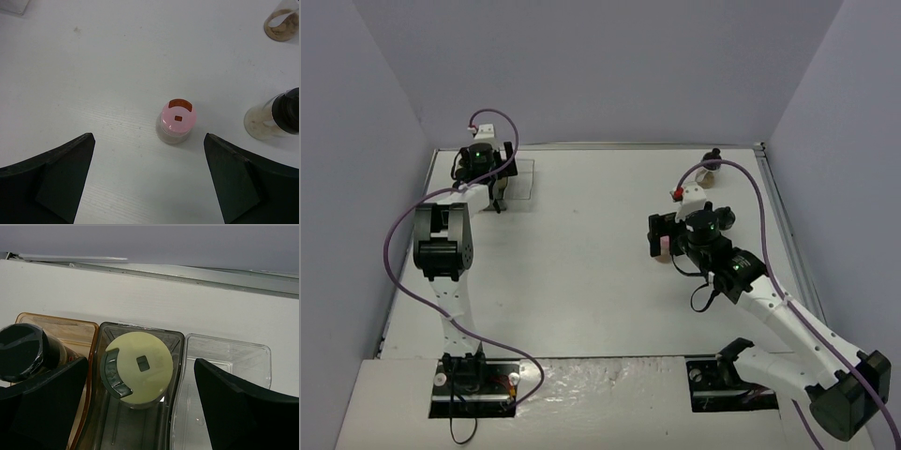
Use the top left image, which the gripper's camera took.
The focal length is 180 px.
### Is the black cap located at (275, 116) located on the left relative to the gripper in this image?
No

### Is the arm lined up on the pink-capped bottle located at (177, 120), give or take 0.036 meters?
No

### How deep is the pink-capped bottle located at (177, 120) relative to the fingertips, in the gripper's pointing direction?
Roughly 66 millimeters ahead of the tips.

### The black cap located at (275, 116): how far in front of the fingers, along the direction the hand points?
It's 78 millimeters.

